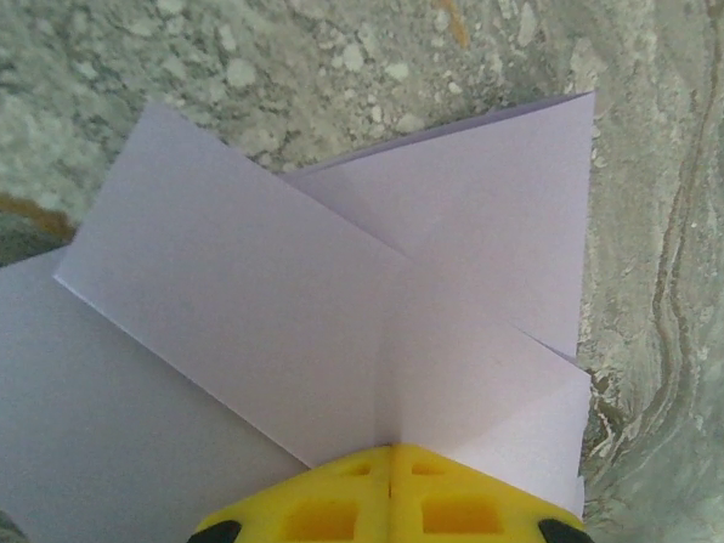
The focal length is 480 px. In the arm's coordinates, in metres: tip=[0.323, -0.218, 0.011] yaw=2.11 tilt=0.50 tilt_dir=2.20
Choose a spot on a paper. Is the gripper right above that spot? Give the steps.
Paper: at (109, 454)
Spot straight below the gripper: (385, 471)
Offset right in the picture ≈ -0.044 m
Offset up in the picture ≈ 0.023 m
Picture right, in the arm's axes = (cos(yaw), sin(yaw)) = (cos(2.11), sin(2.11)) = (-0.513, 0.858)
Picture up, in the arm's axes = (-sin(yaw), cos(yaw)) = (-0.858, -0.513)
Move = offset right · picture right + offset up · picture up = -0.044 · (-0.513, 0.858) + 0.023 · (-0.858, -0.513) = (0.003, -0.050) m
New position = tip + move = (0.323, -0.218) + (0.003, -0.050) = (0.326, -0.268) m
Length of the move = √(0.003² + (-0.050)²) = 0.050 m
Lined up (within 0.02 m)? 0.050 ≥ 0.02, so no
